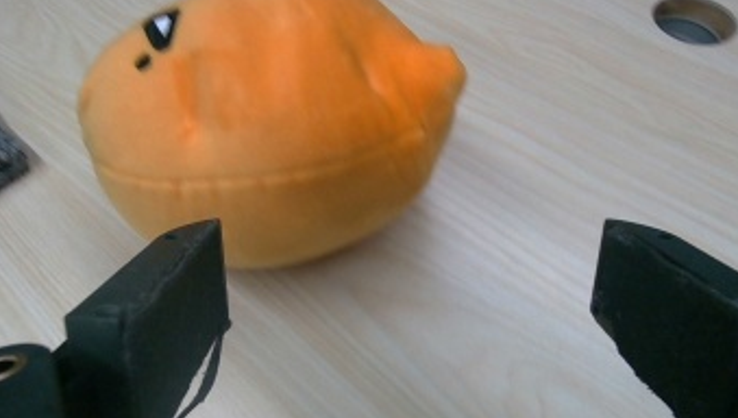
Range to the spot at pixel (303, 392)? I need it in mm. Approximately 194 millimetres
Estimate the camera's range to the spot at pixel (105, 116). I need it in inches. Approximately 6.2 inches
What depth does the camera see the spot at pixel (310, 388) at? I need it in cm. Approximately 19.4 centimetres
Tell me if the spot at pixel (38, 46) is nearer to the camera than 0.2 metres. Nope
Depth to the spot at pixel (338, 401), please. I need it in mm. Approximately 191 millimetres
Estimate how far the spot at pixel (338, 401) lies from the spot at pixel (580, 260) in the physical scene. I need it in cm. Approximately 12.7 centimetres
